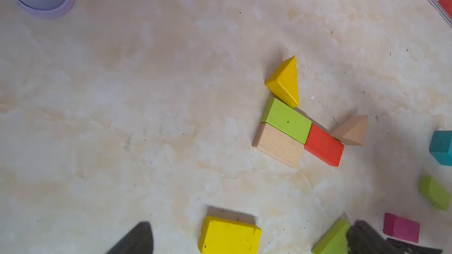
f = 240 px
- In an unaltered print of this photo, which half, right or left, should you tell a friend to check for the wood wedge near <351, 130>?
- Right
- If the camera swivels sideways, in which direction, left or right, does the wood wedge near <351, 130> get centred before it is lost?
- Right
